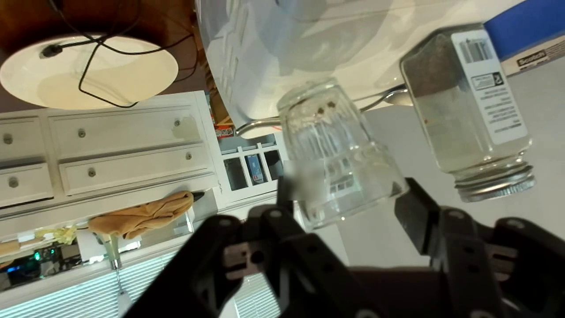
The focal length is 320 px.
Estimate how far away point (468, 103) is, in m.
0.187
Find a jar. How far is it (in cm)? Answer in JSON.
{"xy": [459, 97], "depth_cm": 19.0}
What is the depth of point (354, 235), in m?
2.375
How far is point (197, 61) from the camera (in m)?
0.554
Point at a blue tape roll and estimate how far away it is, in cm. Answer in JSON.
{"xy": [529, 27], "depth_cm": 19.2}
